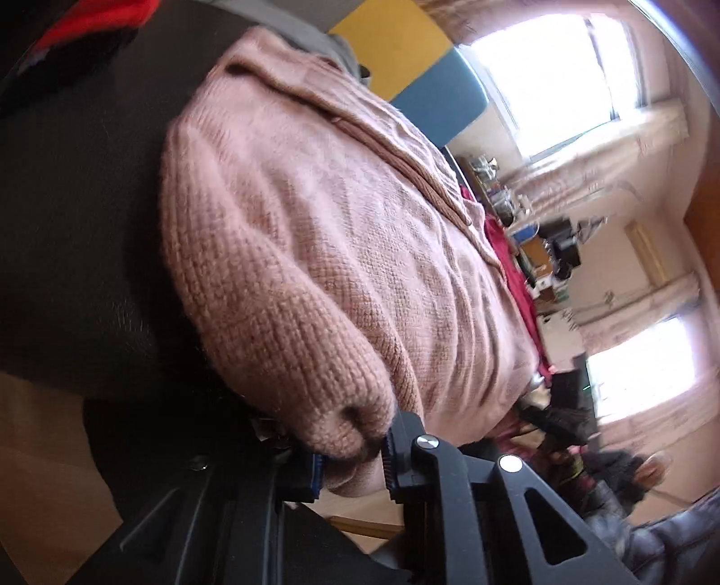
Say the depth of point (x=276, y=84). Tell me briefly.
Maybe 16.3 cm.
Which is more close to camera, point (x=514, y=171) or point (x=193, y=199)? Tell me briefly.
Should be point (x=193, y=199).
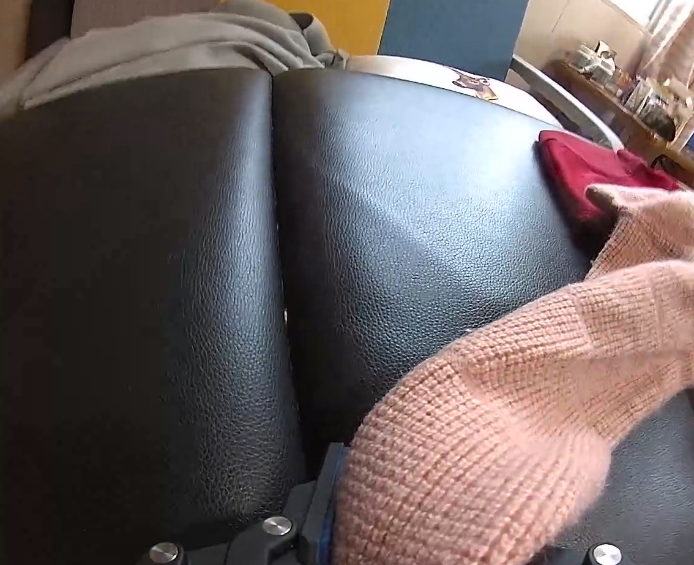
Say the depth of point (x=379, y=513). Tell me briefly.
Maybe 7.1 cm.
Which is more close to camera, point (x=119, y=556) or point (x=382, y=100)? Tell me briefly.
Should be point (x=119, y=556).
